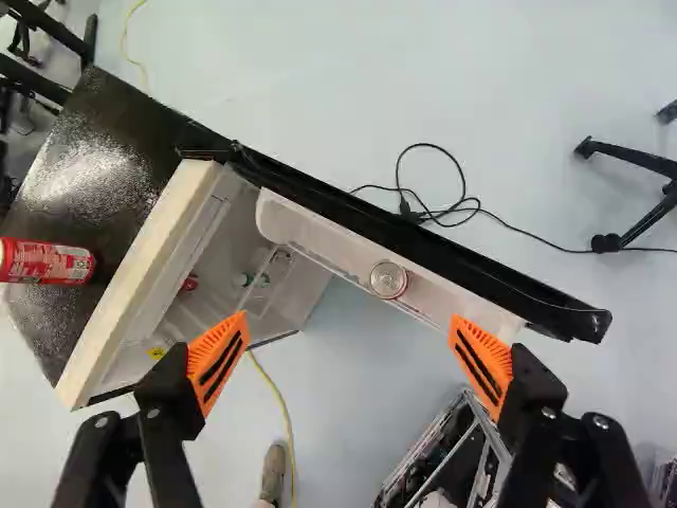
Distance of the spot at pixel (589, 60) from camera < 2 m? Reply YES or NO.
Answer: YES
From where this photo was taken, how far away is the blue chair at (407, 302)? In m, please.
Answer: Not in frame
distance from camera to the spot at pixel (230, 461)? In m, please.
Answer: 1.123
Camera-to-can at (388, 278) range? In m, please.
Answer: 0.351
